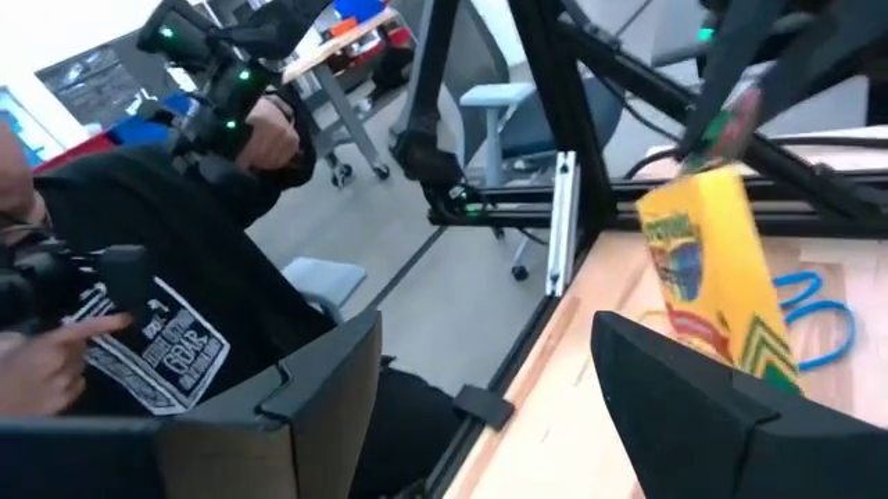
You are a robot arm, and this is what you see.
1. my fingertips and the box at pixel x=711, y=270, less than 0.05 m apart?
nope
